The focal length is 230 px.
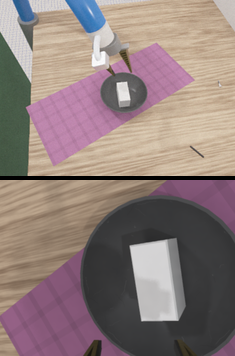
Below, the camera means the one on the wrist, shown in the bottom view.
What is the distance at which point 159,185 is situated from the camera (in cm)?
23.9

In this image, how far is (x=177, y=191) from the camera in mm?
232

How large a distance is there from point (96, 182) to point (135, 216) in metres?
0.076

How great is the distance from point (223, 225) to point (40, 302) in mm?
257

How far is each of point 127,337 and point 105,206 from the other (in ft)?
0.491

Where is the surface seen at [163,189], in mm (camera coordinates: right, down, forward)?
(48, -80, 237)

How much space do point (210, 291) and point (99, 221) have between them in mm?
146

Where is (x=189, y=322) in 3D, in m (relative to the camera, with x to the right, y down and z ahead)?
(0.073, 0.056, 0.235)

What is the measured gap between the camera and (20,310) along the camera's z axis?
0.351m

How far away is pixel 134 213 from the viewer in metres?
0.223

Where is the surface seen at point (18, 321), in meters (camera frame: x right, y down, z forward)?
(-0.150, 0.081, 0.357)

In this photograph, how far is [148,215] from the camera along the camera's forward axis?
225 millimetres

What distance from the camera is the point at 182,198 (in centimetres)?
19.0

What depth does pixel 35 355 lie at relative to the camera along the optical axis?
353mm

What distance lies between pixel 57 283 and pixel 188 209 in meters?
0.197

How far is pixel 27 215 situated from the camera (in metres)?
0.319

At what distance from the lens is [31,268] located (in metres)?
0.330
